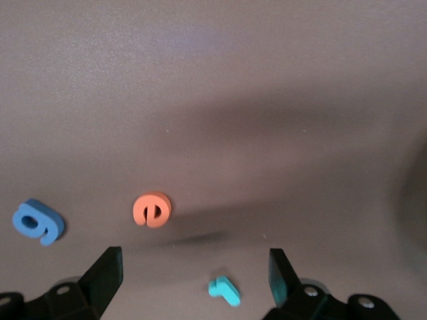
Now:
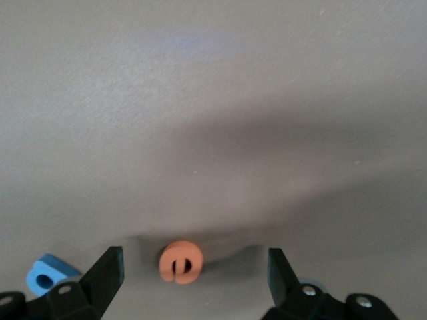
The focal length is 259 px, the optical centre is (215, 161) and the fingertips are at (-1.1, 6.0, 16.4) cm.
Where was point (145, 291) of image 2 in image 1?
[120, 232]
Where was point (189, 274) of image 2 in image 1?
[159, 219]
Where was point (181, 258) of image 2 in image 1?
[151, 205]
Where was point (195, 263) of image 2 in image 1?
[163, 210]
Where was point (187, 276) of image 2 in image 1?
[156, 221]
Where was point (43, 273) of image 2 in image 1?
[28, 214]
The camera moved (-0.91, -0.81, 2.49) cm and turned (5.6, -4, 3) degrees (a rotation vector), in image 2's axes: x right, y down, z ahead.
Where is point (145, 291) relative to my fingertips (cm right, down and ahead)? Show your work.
Same point in image 1: (120, 232)
Lens distortion: small
Without the rotation = (120, 232) rotated by (-5.6, 4, -3) degrees = (142, 263)
Disparity in y = 263 - 291 = -28 px
Pixels from centre = 263 - 161 = 102 px
Depth = (focal length * move down - pixels from centre * move ahead) / disparity = (259 * (-0.81) - 102 * 2.49) / (-28) = (-209.79 - 253.98) / (-28) = -463.77 / (-28) = 16.6 cm
Right of the camera = (x - centre x) * depth / focal length = (145 - 215) * 16.6 / 259 = -4.5 cm
Down from the camera = (y - centre y) * depth / focal length = (291 - 161) * 16.6 / 259 = 8.3 cm
From the fingertips = (right, down, depth) - fingertips = (-4.5, 8.3, 16.6) - (-1.1, 6.0, 16.4) = (-3.4, 2.3, 0.2) cm
Would the fingertips close on that exact spot? no
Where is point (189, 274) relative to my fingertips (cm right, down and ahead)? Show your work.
Same point in image 1: (159, 219)
Lens distortion: small
Without the rotation = (159, 219) rotated by (-5.6, 4, -3) degrees = (180, 248)
Disparity in y = 248 - 274 = -26 px
Pixels from centre = 248 - 161 = 87 px
Depth = (focal length * move down - pixels from centre * move ahead) / disparity = (259 * (-0.81) - 87 * 2.49) / (-26) = (-209.79 - 216.63) / (-26) = -426.42 / (-26) = 16.4 cm
Right of the camera = (x - centre x) * depth / focal length = (189 - 215) * 16.4 / 259 = -1.6 cm
Down from the camera = (y - centre y) * depth / focal length = (274 - 161) * 16.4 / 259 = 7.2 cm
From the fingertips = (right, down, depth) - fingertips = (-1.6, 7.2, 16.4) - (-1.1, 6.0, 16.4) = (-0.5, 1.2, 0.0) cm
Would the fingertips close on that exact spot? maybe
